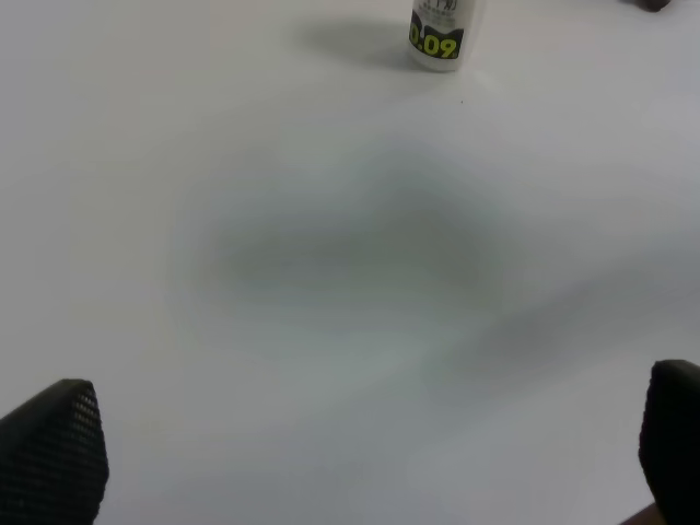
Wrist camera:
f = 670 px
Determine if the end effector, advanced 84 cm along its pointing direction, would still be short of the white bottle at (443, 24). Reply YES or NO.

NO

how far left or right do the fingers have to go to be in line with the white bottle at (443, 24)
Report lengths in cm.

Right: 7.0 cm

